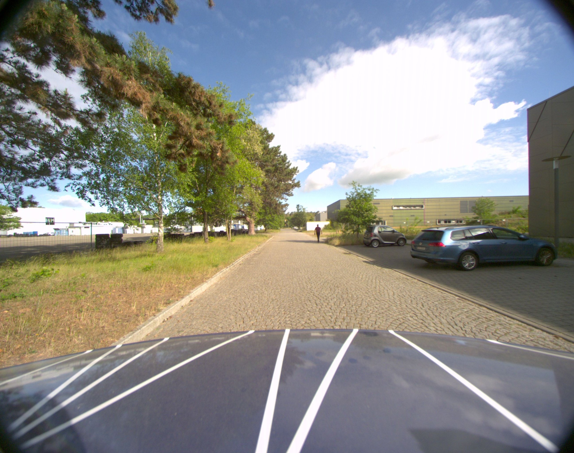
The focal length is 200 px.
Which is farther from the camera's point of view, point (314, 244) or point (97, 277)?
point (314, 244)

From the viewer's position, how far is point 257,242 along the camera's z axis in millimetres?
18559

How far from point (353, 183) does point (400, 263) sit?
36.5ft

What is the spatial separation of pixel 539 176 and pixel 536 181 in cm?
35

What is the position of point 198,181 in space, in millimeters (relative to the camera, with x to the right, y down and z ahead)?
(-7313, -3886, 16509)

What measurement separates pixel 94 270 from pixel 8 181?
15.1ft

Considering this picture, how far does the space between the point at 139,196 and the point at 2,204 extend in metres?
4.08

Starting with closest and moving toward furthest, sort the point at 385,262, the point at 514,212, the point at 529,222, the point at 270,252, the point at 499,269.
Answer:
1. the point at 499,269
2. the point at 385,262
3. the point at 270,252
4. the point at 529,222
5. the point at 514,212

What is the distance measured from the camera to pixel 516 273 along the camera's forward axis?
6381mm

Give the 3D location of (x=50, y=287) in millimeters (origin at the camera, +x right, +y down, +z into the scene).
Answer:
(-5496, 1367, 4664)

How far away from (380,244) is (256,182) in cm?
951

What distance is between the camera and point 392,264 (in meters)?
8.82

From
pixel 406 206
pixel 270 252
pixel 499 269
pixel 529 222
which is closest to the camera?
pixel 499 269

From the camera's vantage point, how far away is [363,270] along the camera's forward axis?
758cm

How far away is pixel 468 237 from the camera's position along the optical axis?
6.76 meters

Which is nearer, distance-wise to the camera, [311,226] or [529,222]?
[529,222]

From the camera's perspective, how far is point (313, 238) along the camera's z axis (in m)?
25.2

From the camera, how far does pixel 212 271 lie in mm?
7116

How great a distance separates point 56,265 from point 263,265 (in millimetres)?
7102

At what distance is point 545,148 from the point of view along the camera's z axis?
14.5 m

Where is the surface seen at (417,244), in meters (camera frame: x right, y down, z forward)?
(4.85, 0.59, 7.56)

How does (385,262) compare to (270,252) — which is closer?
(385,262)

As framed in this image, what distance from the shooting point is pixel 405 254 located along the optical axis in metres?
11.2
